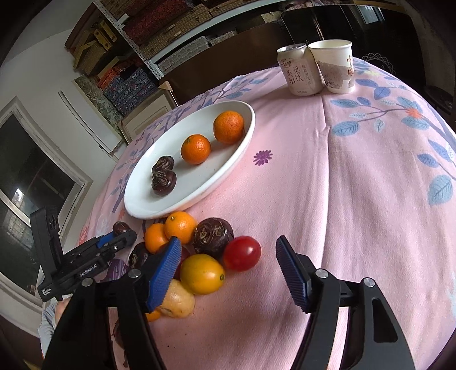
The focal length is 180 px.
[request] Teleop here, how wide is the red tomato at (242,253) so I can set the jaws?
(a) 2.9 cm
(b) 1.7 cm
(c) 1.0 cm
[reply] (a)
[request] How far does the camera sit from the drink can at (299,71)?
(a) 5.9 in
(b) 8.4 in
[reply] (b)
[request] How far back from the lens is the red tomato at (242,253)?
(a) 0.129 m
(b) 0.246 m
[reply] (a)
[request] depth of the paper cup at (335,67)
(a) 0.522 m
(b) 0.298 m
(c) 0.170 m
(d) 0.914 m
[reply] (c)
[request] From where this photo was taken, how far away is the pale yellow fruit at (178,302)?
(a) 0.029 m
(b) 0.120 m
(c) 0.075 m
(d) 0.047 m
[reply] (b)
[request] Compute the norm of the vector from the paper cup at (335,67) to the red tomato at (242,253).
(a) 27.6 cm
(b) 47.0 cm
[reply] (a)
